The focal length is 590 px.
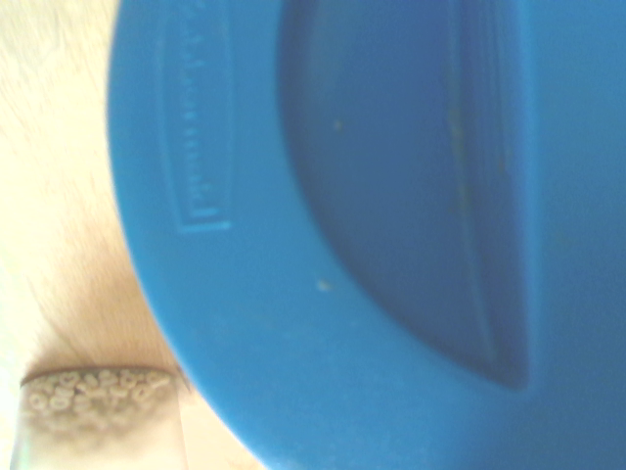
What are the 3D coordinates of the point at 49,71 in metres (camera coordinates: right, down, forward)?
(-0.126, -0.075, 0.286)

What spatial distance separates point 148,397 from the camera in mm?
438

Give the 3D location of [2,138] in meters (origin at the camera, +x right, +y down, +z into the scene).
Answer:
(-0.160, -0.047, 0.307)

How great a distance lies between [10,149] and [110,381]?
19.4cm

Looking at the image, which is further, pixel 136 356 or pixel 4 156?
pixel 136 356

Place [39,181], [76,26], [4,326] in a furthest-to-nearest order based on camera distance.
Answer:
1. [4,326]
2. [39,181]
3. [76,26]

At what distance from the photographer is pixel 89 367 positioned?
0.443 m

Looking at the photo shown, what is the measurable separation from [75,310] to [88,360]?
5.7cm

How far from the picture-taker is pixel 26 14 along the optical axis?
0.263 metres

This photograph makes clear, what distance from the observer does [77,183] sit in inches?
13.34

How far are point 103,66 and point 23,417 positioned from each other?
0.864ft

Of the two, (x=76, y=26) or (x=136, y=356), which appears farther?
(x=136, y=356)

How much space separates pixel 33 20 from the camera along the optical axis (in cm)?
26.5

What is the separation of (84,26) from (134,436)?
0.286 m

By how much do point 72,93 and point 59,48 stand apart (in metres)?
0.025

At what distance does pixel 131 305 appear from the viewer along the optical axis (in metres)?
0.410

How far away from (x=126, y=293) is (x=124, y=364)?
0.079m

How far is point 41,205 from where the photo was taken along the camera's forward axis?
13.42 inches

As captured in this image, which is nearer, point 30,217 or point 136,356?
point 30,217

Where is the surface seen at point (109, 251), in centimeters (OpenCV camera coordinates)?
(-12.8, 1.3, 37.3)

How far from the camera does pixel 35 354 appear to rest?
16.64 inches

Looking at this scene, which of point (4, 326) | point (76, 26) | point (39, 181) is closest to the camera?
point (76, 26)

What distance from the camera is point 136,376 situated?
44.2 centimetres
